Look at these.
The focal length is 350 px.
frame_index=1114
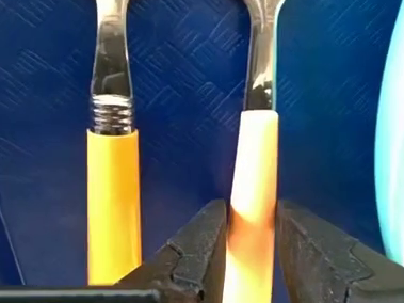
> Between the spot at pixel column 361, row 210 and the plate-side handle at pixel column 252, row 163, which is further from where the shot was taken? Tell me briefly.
It's the spot at pixel column 361, row 210.
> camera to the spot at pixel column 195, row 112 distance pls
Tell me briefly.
Estimated at 10.4 centimetres.
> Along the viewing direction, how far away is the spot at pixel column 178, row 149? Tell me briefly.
I'd say 10.7 centimetres.
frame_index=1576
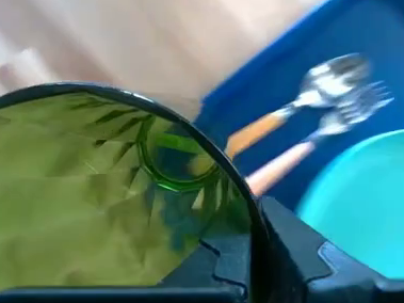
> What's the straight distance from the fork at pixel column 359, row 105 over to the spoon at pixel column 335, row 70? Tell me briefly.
Approximately 4.3 centimetres.
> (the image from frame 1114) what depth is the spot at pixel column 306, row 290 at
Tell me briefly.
Somewhere near 7.8 centimetres.
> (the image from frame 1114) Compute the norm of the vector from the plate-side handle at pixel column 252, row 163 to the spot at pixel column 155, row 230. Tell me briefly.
4.1 centimetres
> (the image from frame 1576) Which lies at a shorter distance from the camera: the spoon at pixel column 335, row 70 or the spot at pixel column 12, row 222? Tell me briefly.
That would be the spot at pixel column 12, row 222.
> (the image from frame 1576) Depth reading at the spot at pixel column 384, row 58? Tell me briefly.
That's 34.6 centimetres.
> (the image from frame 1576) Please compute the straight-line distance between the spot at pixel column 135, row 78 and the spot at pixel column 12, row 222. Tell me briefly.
24.3 centimetres
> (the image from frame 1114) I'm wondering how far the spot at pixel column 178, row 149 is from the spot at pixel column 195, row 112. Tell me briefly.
1.3 centimetres or so.
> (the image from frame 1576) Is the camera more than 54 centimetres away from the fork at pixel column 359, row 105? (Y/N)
N
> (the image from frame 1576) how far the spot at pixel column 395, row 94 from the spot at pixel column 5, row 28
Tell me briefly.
roughly 39.1 centimetres
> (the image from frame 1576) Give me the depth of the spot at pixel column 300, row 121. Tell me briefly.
The depth is 34.0 centimetres.
